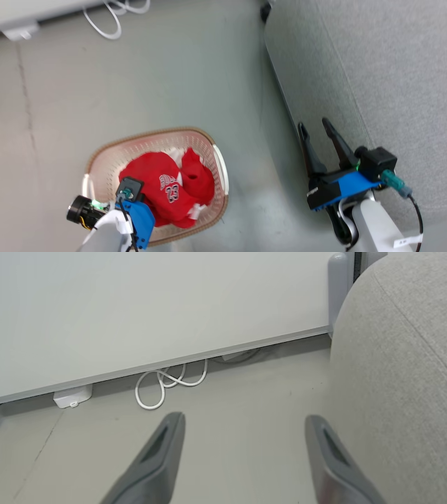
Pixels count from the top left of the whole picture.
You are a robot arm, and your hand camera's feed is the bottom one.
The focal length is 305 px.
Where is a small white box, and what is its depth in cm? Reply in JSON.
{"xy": [72, 396], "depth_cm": 81.5}
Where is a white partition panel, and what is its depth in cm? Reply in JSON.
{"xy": [100, 278], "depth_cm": 59.8}
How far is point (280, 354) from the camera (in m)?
0.814
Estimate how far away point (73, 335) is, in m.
0.680
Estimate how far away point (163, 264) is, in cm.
59.2
